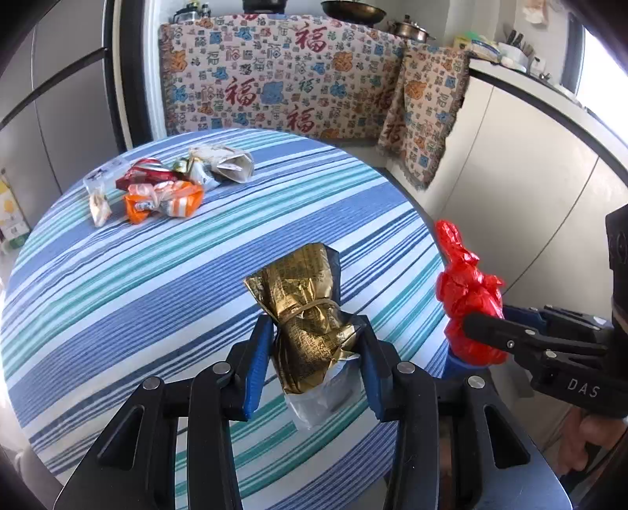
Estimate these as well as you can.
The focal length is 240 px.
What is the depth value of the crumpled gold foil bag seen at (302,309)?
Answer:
Somewhere near 102 mm.
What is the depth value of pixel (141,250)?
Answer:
Somewhere near 214 mm.
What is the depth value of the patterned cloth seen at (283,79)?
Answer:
Somewhere near 686 mm.
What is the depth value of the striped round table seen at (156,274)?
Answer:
Somewhere near 199 mm.
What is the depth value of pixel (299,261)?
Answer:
Somewhere near 111 mm.
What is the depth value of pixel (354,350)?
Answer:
Somewhere near 97 mm.
